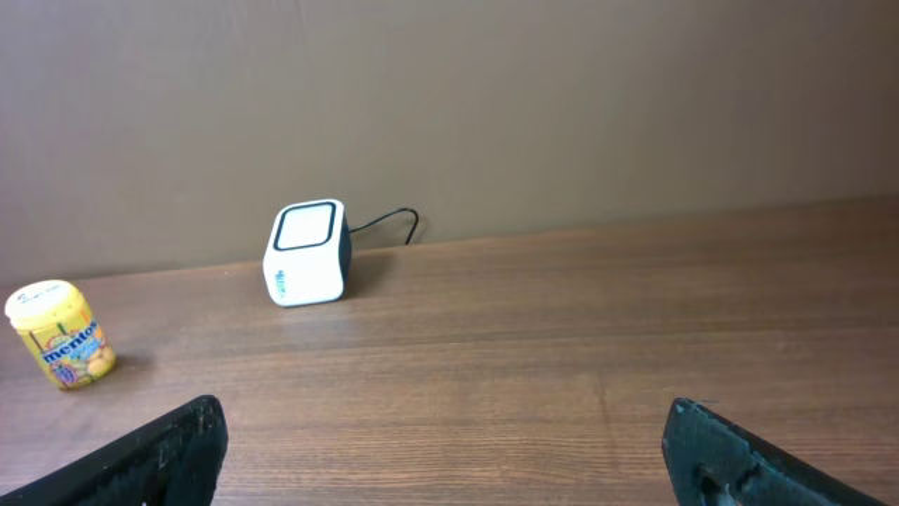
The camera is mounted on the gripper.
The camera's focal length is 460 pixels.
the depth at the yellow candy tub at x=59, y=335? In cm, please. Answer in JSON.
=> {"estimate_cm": 42.6}
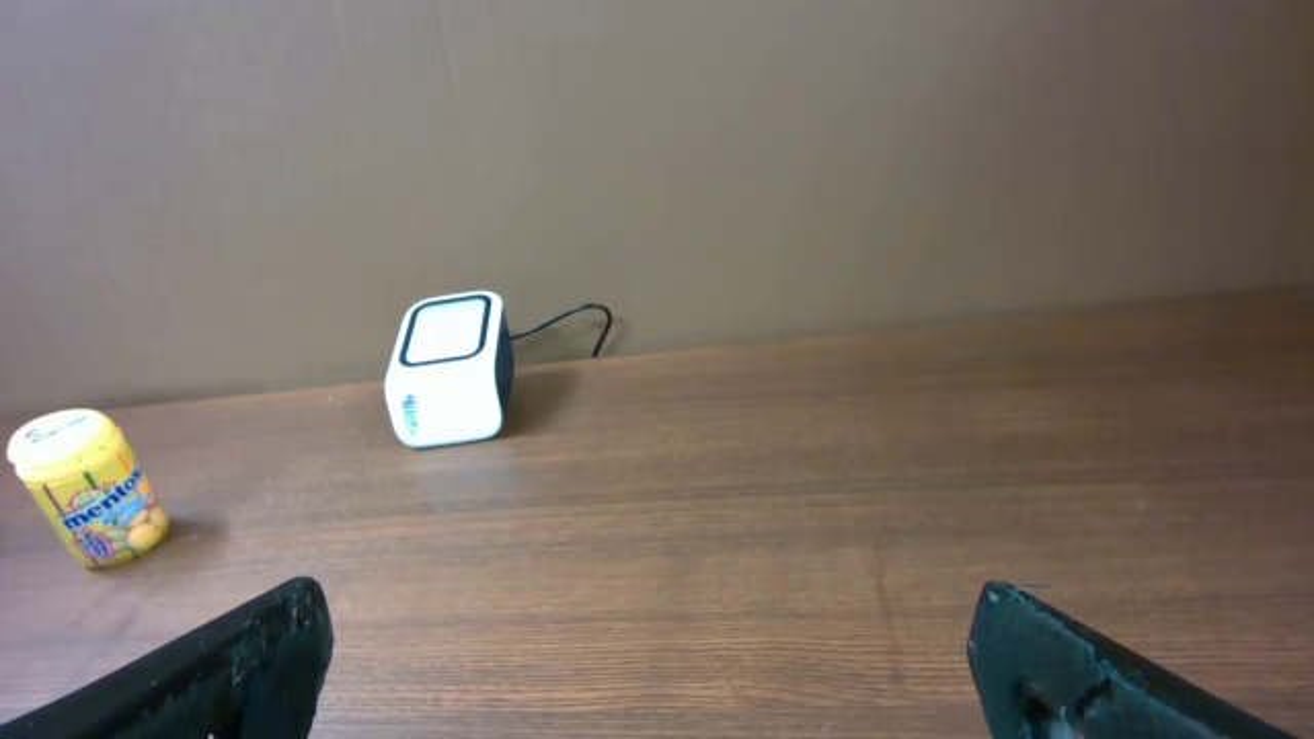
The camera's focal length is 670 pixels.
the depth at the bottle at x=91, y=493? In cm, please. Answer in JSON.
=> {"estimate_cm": 42.7}
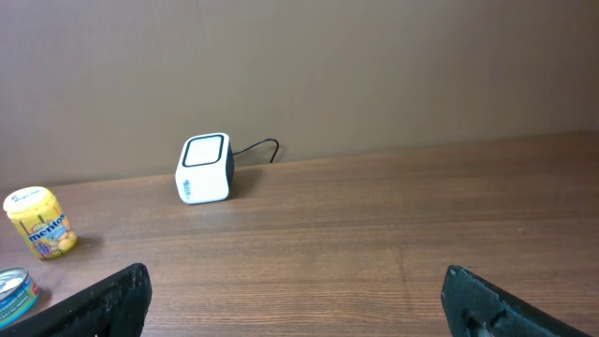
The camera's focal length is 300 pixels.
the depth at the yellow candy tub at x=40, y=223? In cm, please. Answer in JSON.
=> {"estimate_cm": 42.6}
